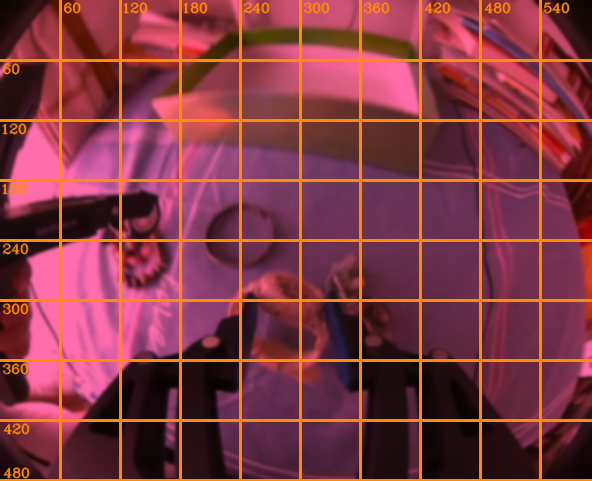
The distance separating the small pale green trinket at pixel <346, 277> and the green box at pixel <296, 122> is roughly 13.4 centimeters.
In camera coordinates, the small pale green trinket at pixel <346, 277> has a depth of 16.0 centimeters.
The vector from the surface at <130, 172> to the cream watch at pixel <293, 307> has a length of 27.3 centimeters.
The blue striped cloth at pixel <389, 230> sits 18.1 centimeters from the camera.
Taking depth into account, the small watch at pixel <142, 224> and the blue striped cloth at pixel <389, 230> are 20.6 centimeters apart.
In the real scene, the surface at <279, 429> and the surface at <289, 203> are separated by 19.1 centimeters, point to point.
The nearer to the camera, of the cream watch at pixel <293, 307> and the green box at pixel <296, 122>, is the cream watch.
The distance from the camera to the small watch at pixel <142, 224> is 15.9 centimeters.
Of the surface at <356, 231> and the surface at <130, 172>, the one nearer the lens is the surface at <356, 231>.
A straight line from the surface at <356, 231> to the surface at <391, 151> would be 7.9 centimeters long.
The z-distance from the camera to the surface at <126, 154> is 25.3 centimeters.
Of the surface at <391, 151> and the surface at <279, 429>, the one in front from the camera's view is the surface at <279, 429>.
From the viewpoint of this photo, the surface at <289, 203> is 19.8 centimeters away.
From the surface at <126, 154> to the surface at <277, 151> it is 23.5 centimeters.
